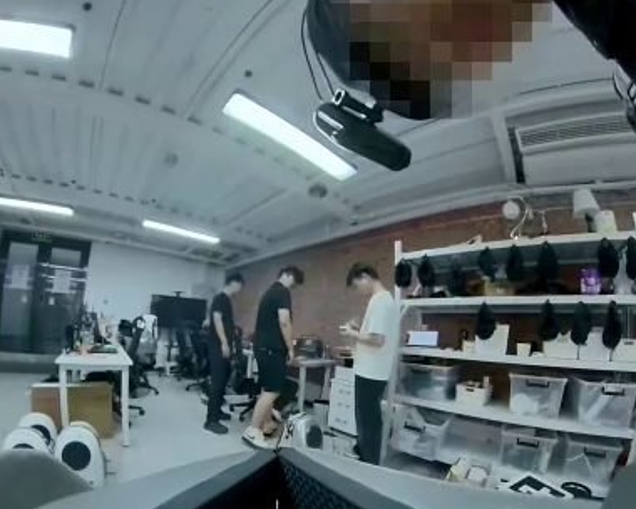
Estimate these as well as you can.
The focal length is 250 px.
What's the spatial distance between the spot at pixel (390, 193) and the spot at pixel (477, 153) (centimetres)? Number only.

120.2

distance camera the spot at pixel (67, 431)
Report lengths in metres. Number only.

0.817

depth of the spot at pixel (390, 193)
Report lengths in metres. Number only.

3.452

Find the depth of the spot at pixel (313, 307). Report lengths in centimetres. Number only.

398.8

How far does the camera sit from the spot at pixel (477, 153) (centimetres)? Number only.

249.0

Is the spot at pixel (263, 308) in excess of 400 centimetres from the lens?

no

